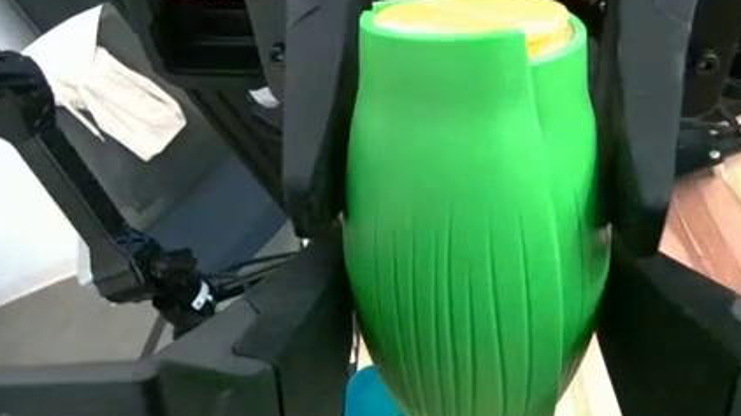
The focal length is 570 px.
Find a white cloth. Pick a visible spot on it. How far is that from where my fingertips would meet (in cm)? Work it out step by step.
Where the fingertips would meet: at (479, 249), depth ≈ 10.9 cm
White cloth: at (102, 92), depth ≈ 161.7 cm
Ahead = object depth − fingertip depth = 161.7 − 10.9 = 150.8 cm
Right of the fingertips ≈ -93.3 cm
Down from the fingertips ≈ -19.1 cm
Total distance = √(ahead² + right² + down²) = √(150.8² + (-93.3)² + (-19.1)²) = 178.4 cm
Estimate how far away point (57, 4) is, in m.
2.65
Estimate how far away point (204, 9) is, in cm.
16.1
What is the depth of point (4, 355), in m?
2.76
